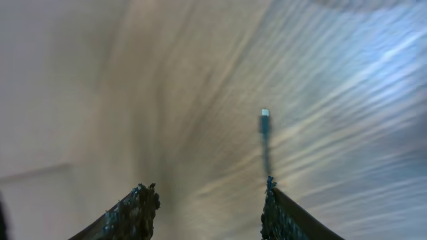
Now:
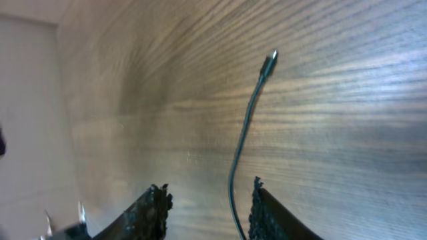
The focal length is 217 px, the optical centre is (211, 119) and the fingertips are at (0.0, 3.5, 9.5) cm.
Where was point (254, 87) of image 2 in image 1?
[261, 146]
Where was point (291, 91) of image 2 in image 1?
[295, 136]
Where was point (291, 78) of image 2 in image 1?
[288, 125]
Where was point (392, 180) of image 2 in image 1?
out of view
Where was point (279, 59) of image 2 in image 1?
[271, 113]
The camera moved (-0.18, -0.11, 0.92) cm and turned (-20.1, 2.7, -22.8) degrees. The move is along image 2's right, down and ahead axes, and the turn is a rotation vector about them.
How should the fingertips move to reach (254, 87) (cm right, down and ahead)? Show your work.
Match in image 1: (261, 146)
Lens distortion: small
Corrected for the turn = (261, 146) rotated by (20.1, -2.7, 22.8) degrees = (251, 86)
Shift in x = 251 - 254 = -3 px, too small to triangulate
Depth by eye ~ 25.0 cm
Right of the camera = (x - centre x) * depth / focal length = (254 - 211) * 25.0 / 217 = 5.0 cm
Down from the camera = (y - centre y) * depth / focal length = (87 - 119) * 25.0 / 217 = -3.7 cm
From the fingertips = (right, down, depth) - fingertips = (5.0, -3.7, 25.0) - (0.0, 3.5, 9.5) = (5.0, -7.2, 15.5) cm
Between the fingers? no
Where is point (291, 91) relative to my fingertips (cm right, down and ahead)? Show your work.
Match in image 1: (295, 136)
Lens distortion: small
Corrected for the turn = (295, 136) rotated by (20.1, -2.7, 22.8) degrees = (286, 91)
Shift in x = 286 - 291 = -5 px, too small to triangulate
Depth by eye ~ 22.1 cm
Right of the camera = (x - centre x) * depth / focal length = (291 - 211) * 22.1 / 217 = 8.1 cm
Down from the camera = (y - centre y) * depth / focal length = (91 - 119) * 22.1 / 217 = -2.9 cm
From the fingertips = (right, down, depth) - fingertips = (8.1, -2.9, 22.1) - (0.0, 3.5, 9.5) = (8.1, -6.4, 12.6) cm
Between the fingers? no
